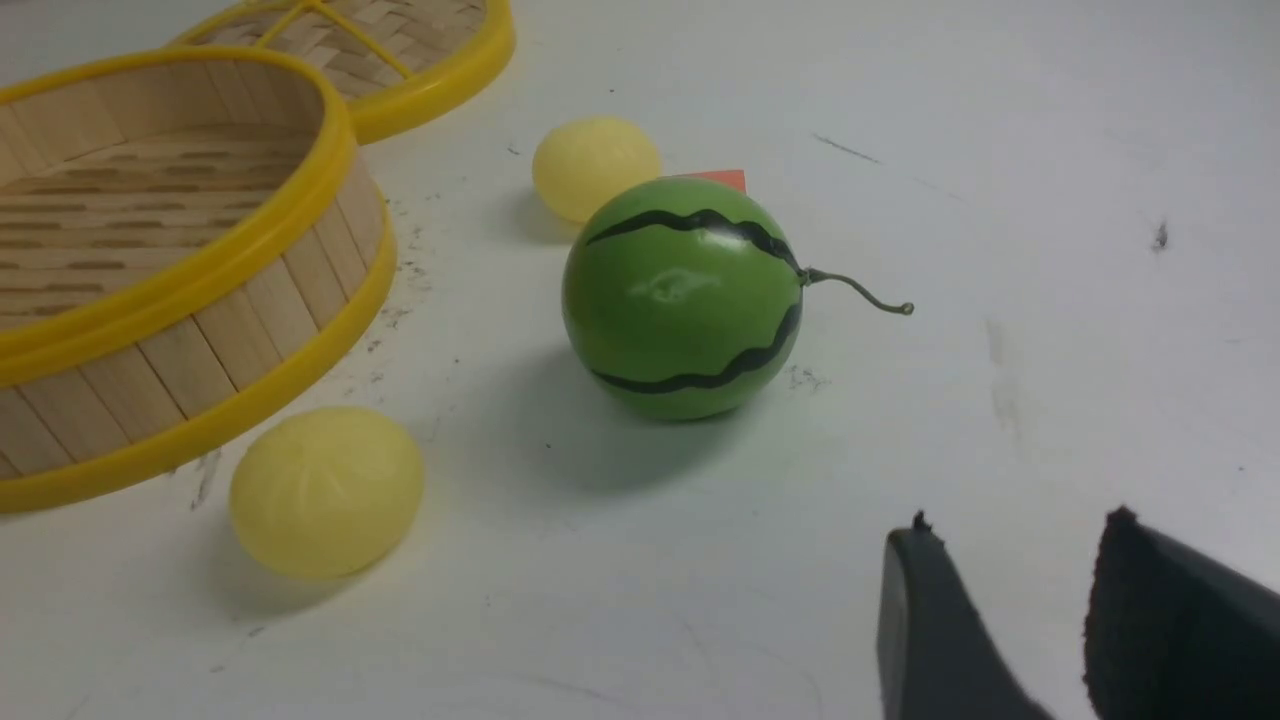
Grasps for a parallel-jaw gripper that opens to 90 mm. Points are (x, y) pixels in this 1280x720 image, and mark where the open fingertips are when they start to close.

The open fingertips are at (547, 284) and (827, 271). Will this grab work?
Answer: Yes

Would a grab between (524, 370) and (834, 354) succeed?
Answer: No

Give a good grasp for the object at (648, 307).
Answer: [[540, 334], [812, 253]]

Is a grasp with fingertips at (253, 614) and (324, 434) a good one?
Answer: Yes

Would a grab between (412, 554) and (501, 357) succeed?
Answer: No

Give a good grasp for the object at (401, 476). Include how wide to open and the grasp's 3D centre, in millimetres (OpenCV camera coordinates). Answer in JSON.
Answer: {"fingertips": [[215, 578], [455, 446]], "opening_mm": 78, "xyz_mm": [-98, 41, 280]}

